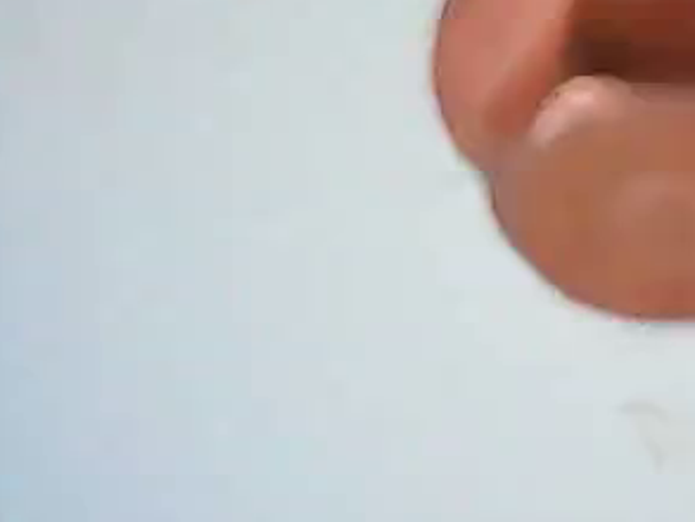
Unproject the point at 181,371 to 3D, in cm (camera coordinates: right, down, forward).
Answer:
(-4.3, 2.8, 27.9)

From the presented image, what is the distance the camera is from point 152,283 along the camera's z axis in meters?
0.278

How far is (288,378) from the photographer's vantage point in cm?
28.2

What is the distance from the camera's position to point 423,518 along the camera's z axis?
27.4cm

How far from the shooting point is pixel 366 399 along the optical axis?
282 millimetres

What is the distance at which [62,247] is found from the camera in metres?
0.276

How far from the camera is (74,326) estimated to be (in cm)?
27.7

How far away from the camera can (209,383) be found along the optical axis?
0.280 meters

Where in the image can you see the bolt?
[681, 105]

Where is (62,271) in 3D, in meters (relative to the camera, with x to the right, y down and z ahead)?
(-0.072, 0.003, 0.278)

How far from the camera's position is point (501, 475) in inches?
11.03
